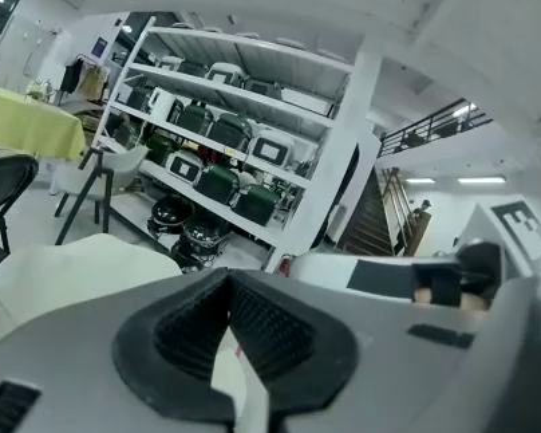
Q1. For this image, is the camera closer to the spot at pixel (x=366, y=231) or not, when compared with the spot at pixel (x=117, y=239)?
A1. no

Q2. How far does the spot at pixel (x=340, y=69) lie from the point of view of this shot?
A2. approximately 1.18 m

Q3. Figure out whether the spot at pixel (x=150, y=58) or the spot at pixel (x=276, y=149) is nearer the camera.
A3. the spot at pixel (x=276, y=149)

